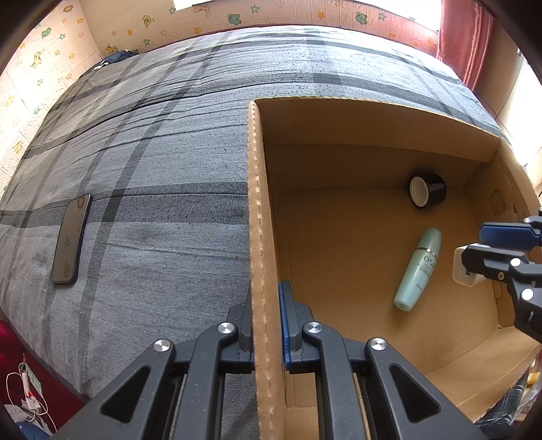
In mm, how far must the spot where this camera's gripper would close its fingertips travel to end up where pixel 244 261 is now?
64

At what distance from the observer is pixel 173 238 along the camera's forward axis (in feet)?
0.67

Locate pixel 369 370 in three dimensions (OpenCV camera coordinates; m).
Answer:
(0.037, 0.050, 0.057)

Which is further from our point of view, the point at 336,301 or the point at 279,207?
the point at 279,207

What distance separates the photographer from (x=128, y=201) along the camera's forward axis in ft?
0.77

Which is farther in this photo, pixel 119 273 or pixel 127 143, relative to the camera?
pixel 127 143

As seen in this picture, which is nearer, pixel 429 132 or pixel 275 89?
pixel 429 132

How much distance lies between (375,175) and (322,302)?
13.9 centimetres

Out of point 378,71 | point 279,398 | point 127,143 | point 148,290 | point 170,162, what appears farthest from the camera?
point 378,71

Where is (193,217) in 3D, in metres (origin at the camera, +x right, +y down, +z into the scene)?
(-0.080, -0.018, 0.214)

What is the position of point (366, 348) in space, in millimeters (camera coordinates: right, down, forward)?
(38, 44, 66)

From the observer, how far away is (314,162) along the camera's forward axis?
0.17m

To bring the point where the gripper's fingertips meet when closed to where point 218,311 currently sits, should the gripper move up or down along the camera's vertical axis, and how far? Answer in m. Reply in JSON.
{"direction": "down", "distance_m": 0.034}

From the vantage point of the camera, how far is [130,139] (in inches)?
11.58

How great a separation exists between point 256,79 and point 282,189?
299 millimetres

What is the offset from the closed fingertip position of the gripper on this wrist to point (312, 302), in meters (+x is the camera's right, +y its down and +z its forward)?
(0.039, 0.024, 0.039)

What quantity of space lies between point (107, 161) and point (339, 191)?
38.1 cm

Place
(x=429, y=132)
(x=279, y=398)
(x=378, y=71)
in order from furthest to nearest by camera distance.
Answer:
1. (x=378, y=71)
2. (x=429, y=132)
3. (x=279, y=398)

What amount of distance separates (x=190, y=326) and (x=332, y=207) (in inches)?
7.02

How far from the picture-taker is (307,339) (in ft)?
0.25

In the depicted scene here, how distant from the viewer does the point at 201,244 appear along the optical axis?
7.88 inches

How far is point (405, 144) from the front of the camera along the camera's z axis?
0.451 ft

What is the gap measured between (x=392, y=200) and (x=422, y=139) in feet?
0.28

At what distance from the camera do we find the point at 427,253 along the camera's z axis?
149 millimetres

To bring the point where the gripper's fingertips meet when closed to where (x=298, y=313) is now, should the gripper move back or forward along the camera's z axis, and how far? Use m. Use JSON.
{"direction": "back", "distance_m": 0.040}

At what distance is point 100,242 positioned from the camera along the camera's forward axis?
0.691 ft

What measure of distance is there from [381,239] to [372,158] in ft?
0.26
